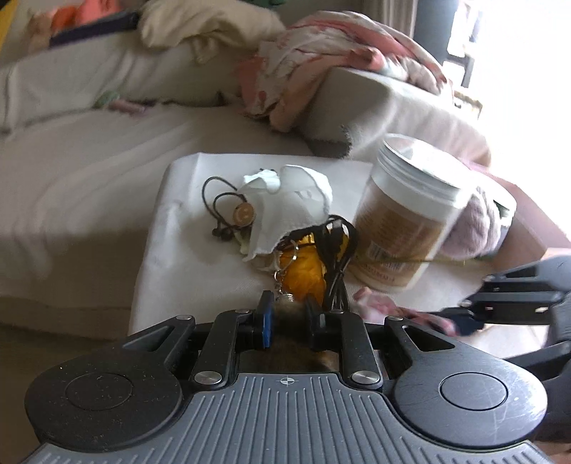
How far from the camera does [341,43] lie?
0.478 meters

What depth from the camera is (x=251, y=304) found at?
170mm

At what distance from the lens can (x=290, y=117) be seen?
580 mm

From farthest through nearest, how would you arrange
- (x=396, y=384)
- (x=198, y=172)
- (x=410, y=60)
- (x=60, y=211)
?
(x=410, y=60) > (x=60, y=211) > (x=198, y=172) > (x=396, y=384)

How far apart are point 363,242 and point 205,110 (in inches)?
26.57

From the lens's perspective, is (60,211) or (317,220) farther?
(60,211)

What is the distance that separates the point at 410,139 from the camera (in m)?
0.181

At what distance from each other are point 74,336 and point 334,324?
664mm

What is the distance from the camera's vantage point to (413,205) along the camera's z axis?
148 mm

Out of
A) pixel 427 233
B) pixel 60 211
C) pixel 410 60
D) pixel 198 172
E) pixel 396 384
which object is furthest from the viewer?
pixel 410 60

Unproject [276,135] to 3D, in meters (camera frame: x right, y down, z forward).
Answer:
(-0.025, -0.237, 0.593)

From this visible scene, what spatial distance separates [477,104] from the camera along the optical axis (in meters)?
1.561

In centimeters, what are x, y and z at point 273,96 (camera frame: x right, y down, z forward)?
(-3.2, -33.7, 58.4)

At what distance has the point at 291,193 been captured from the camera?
0.576ft

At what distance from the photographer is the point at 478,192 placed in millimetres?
175

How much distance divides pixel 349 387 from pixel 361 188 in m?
0.280

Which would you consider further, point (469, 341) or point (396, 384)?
point (469, 341)

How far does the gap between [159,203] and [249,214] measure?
10.1 centimetres

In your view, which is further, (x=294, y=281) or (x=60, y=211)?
(x=60, y=211)

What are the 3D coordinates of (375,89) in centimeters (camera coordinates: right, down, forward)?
(12.8, -21.4, 33.0)

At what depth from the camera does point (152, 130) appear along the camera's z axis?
1.703ft

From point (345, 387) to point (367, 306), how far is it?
10.7 centimetres

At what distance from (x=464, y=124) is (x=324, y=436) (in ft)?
1.564
